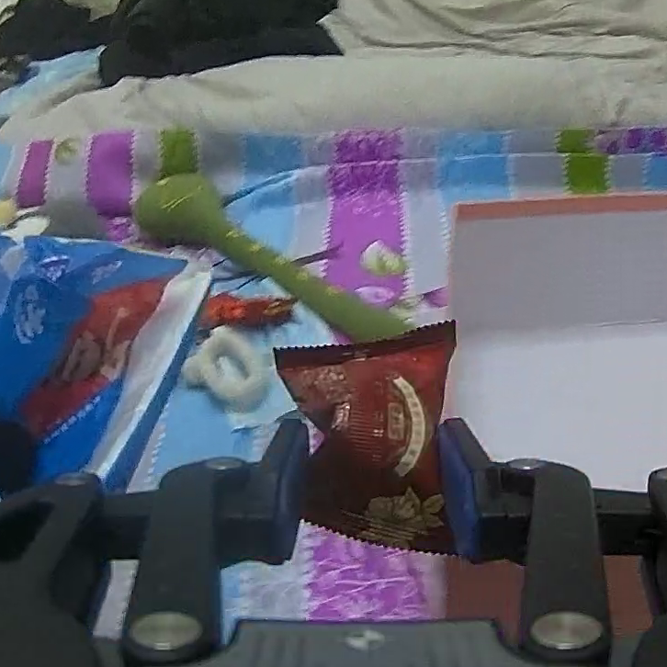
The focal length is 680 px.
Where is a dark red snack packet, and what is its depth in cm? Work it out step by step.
Pixel: (375, 398)
Edge pixels: (364, 344), (364, 539)
Size in pixels = 539 - 344 = 195 px
Physical size ≈ 5.0 cm
Depth = focal length × physical size / size in pixels = 680 × 5.0 / 195 = 17.4 cm
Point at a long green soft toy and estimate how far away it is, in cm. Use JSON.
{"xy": [181, 207], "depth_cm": 72.1}
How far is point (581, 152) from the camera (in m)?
0.757
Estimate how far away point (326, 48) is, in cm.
107.4
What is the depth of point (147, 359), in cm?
20.7
